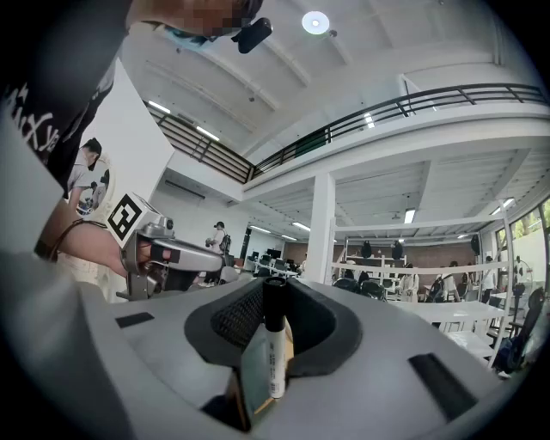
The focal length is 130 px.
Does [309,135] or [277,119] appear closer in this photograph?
[309,135]

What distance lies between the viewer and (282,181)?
2399mm

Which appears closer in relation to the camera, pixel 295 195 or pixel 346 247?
pixel 346 247

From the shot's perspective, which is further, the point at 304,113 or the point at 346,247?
the point at 304,113

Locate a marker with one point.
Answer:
(273, 344)

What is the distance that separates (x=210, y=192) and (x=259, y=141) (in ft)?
8.213

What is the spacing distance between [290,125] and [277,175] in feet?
6.877

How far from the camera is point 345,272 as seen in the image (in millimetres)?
1707

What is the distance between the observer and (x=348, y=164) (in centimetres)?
147.3

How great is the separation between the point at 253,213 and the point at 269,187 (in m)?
2.513

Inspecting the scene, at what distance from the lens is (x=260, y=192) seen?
2877 millimetres

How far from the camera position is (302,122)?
11.874 feet

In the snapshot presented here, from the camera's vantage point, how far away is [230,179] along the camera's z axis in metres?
3.424

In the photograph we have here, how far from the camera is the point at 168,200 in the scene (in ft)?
11.011

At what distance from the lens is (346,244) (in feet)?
5.926

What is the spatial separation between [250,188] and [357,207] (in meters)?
2.754

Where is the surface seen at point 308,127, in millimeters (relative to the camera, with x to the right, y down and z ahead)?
(1094, -3054, 3797)

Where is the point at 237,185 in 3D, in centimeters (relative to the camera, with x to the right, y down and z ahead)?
(-106.9, -94.0, 354.0)
